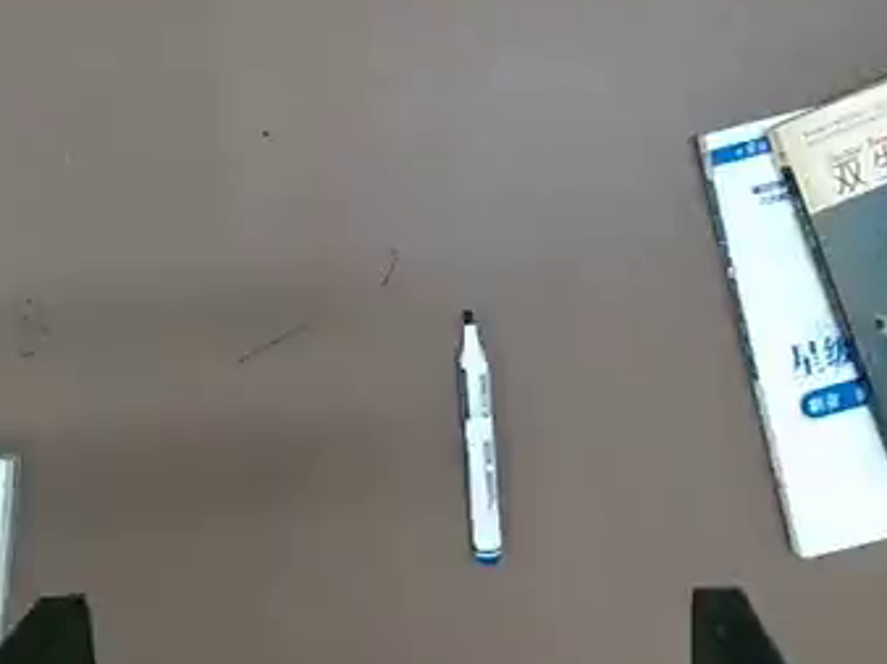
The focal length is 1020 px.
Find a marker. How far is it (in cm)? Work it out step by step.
Location: (473, 366)
Endpoints: (471, 313), (489, 562)
Size in the image = sqrt((489 - 471)^2 + (562 - 313)^2) = 250 px
Real size: about 13.6 cm
Depth = focal length * real size / size in the image = 1020 * 13.6 / 250 = 55.5 cm
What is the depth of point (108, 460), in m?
0.547
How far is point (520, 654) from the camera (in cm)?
56.1
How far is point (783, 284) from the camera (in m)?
0.548
